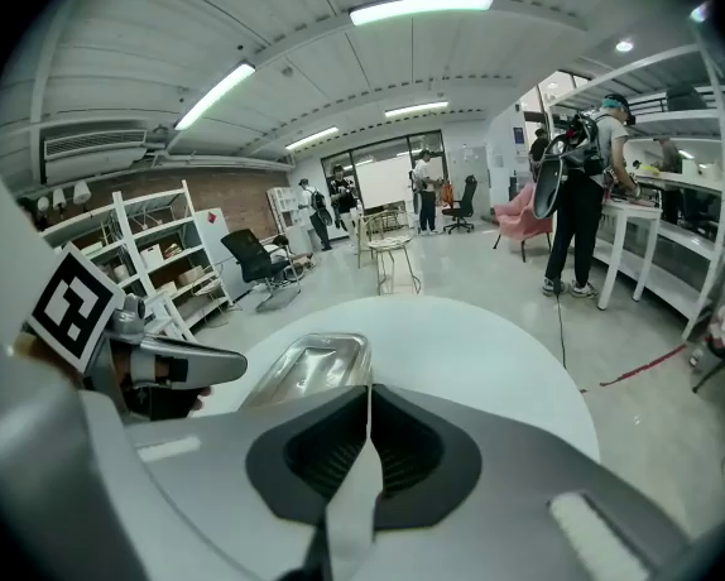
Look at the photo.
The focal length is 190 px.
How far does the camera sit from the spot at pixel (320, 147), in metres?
4.336 metres

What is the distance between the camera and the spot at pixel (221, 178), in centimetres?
304.4 centimetres

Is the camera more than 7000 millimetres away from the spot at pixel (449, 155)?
no

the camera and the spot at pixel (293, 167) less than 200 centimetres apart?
no

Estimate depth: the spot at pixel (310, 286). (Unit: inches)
100.6 inches

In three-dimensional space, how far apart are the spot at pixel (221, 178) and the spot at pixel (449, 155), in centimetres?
490.9 centimetres

